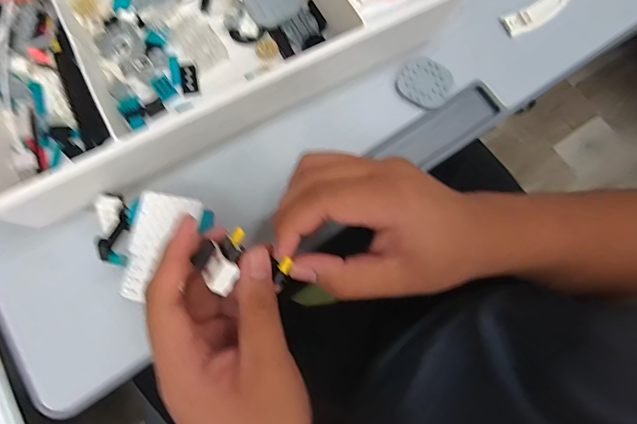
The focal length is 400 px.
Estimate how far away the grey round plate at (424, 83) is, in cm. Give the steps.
Opposite edges: (401, 67), (449, 98)
True span ~ 5.5 cm
Apparent span = sqrt((449 - 401)**2 + (98 - 67)**2) = 57 px
Depth = focal length * true span / apparent span = 400 * 5.5 / 57 = 38.6 cm
